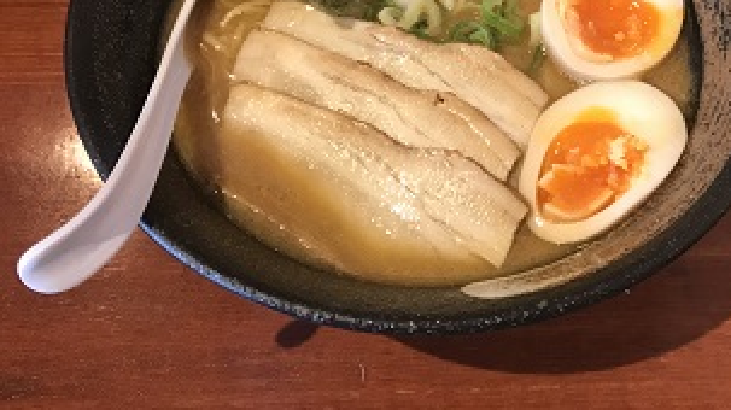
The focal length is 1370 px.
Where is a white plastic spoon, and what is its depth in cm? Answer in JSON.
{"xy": [124, 179], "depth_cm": 40.0}
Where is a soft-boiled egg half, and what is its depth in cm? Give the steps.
Pixel: (599, 157)
Opposite edges: (529, 223), (667, 95)
Apparent size = √((667 − 529)² + (223 − 95)²) = 188 px
Physical size ≈ 6.1 cm
Depth = focal length × physical size ÷ apparent size = 1370 × 6.1 ÷ 188 = 44.5 cm
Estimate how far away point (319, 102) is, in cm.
46.3
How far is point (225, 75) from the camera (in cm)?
47.7
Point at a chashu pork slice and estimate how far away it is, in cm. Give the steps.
Pixel: (382, 177)
Opposite edges: (227, 102), (512, 239)
Apparent size = √((512 − 227)² + (239 − 102)²) = 316 px
Physical size ≈ 10.1 cm
Depth = focal length × physical size ÷ apparent size = 1370 × 10.1 ÷ 316 = 43.8 cm
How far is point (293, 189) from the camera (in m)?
0.446
